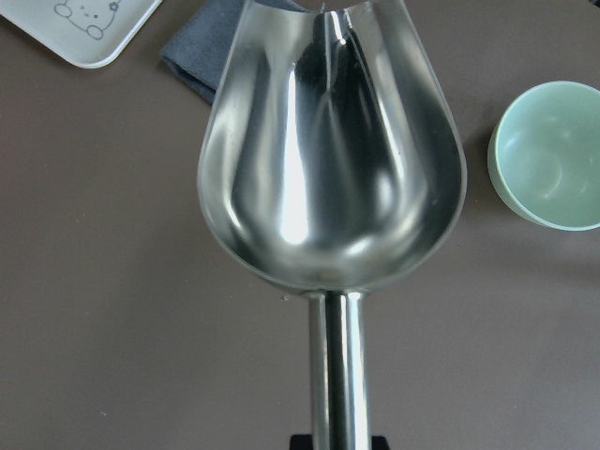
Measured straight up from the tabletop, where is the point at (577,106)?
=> 4.4 cm.
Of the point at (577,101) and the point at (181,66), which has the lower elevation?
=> The point at (181,66).
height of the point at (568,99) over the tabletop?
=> 4.8 cm.
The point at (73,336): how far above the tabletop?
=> 0.0 cm.
